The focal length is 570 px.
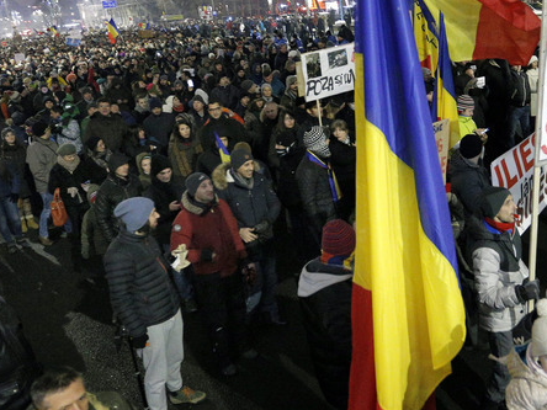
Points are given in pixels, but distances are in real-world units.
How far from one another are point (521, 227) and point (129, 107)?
1412 cm

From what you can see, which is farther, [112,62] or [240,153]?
[112,62]

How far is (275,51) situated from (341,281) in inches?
732

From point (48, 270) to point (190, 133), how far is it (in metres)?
2.91

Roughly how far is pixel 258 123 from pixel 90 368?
5.29 m

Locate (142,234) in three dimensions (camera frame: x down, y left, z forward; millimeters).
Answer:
(228, 1007, 4692)

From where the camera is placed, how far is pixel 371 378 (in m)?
3.25

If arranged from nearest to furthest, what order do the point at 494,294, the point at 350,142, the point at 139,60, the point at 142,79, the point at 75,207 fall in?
1. the point at 494,294
2. the point at 350,142
3. the point at 75,207
4. the point at 142,79
5. the point at 139,60

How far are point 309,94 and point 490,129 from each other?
357cm

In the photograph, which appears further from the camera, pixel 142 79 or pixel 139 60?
pixel 139 60

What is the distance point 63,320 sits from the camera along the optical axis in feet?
24.6

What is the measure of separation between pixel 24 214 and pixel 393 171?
9.62 metres

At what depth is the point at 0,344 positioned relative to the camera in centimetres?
412

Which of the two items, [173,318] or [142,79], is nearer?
[173,318]

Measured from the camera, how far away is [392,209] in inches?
123

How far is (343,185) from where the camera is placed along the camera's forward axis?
7764 millimetres

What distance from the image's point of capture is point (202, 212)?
5401 millimetres

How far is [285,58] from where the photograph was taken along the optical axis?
60.7ft

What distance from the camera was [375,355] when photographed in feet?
10.1

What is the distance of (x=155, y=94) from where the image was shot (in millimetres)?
14700

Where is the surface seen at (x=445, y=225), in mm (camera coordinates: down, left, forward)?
(118, -974, 3138)

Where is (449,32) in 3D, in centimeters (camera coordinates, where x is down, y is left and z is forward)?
(-137, -140, 437)

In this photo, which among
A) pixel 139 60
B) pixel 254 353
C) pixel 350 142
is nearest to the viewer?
pixel 254 353
